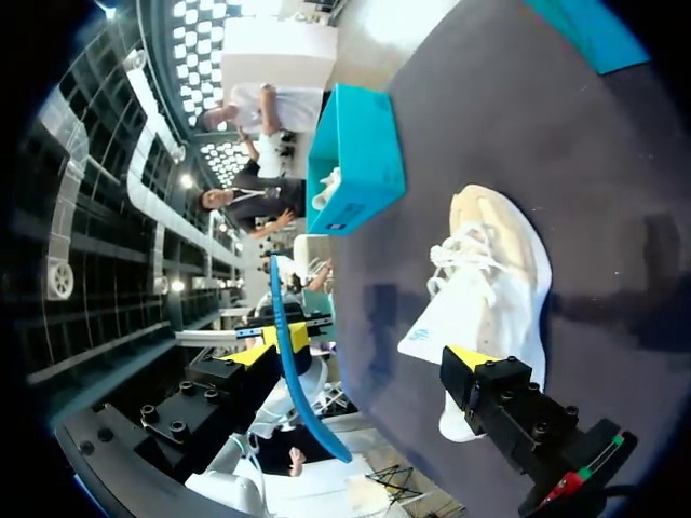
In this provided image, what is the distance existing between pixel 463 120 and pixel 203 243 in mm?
7563

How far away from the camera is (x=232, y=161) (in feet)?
19.100

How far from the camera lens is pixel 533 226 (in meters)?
0.197

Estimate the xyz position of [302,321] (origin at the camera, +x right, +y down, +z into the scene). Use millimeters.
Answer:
(-76, 74, 287)

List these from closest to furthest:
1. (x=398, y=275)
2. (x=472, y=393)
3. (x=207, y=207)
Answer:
(x=472, y=393)
(x=398, y=275)
(x=207, y=207)

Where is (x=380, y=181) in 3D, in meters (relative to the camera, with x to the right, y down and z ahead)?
(0.038, -0.158, 0.409)

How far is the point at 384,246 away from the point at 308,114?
1437 mm

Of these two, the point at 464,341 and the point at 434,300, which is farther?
the point at 434,300

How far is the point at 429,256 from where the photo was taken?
379 millimetres

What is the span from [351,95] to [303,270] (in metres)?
2.044

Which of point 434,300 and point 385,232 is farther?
point 385,232

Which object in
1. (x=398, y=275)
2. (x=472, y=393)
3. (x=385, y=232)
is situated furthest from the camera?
(x=385, y=232)

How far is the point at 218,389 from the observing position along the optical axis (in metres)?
0.060

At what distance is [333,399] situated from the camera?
308.5 centimetres

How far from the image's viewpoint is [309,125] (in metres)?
1.462

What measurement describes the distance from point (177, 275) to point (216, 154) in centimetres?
384.1

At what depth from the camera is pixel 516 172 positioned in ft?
0.683

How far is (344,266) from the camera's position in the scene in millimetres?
805

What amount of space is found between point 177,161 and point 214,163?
1.538m

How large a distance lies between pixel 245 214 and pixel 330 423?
1.868 metres

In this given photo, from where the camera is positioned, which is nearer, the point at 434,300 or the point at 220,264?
the point at 434,300

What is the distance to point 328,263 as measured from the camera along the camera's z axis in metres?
2.142

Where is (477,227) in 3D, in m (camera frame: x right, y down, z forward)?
(0.114, -0.037, 0.199)
